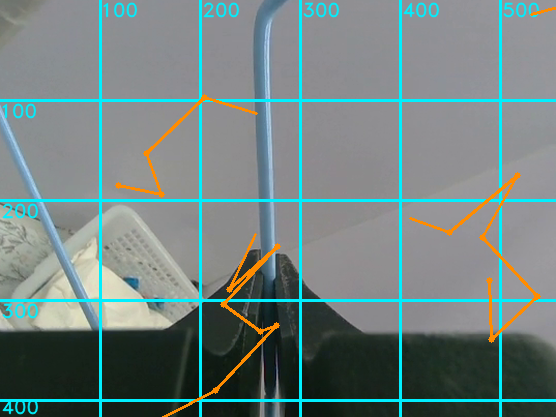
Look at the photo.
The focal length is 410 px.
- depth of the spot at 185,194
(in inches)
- Around 25.9 inches.
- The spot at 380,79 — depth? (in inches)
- Somewhere near 21.0 inches.
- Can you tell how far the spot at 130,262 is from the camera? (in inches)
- Approximately 26.4 inches.
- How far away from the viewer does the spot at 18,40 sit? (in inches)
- Roughly 16.1 inches from the viewpoint.
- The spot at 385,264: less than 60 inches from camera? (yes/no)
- yes
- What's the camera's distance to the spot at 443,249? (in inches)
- 26.7 inches or so.
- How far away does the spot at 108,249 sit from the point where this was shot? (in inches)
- Maybe 25.8 inches.
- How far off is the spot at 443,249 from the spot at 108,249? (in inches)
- 21.8 inches
